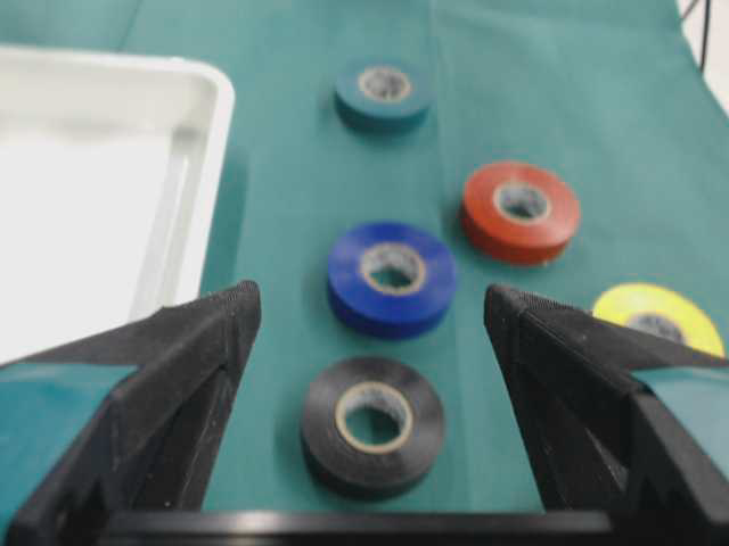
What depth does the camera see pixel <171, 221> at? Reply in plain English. That's 17.2 inches.
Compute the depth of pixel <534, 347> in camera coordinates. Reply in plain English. Roughly 5.2 inches from the viewpoint.
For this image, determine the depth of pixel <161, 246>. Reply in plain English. Maybe 16.7 inches.
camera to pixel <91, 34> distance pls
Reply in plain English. About 22.0 inches.
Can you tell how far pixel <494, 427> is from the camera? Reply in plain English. It's 14.8 inches away.
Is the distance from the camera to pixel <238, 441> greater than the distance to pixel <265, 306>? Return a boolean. false
